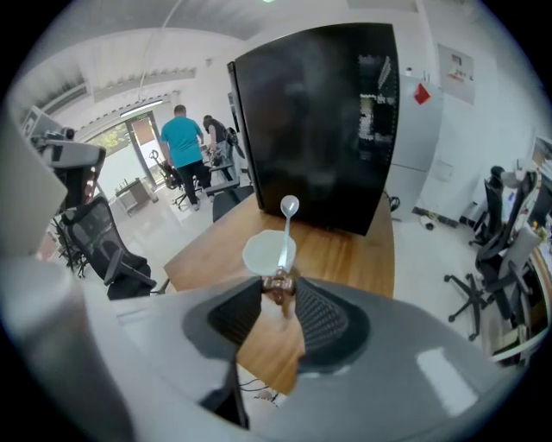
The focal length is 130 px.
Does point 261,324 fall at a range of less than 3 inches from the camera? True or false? False
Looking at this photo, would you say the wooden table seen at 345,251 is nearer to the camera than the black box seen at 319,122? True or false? False
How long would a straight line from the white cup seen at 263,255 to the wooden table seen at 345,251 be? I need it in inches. Close to 8.5 inches.
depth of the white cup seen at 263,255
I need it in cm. Somewhere near 25.8 centimetres.
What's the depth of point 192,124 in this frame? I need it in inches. Around 56.0 inches.
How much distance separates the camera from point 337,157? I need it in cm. 24.1 centimetres or so.
